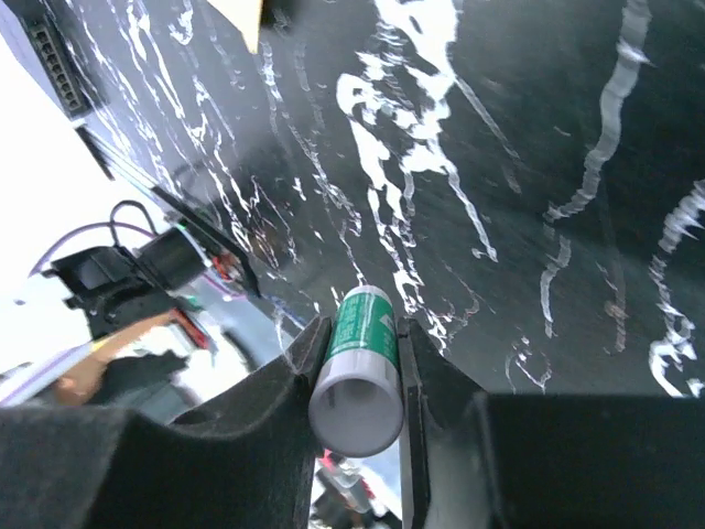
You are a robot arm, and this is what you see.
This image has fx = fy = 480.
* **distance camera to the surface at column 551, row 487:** 3 cm.
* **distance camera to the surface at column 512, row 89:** 13 cm.
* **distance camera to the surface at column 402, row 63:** 16 cm.
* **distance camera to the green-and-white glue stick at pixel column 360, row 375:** 10 cm.
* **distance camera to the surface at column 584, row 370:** 18 cm.
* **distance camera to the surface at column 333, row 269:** 32 cm.
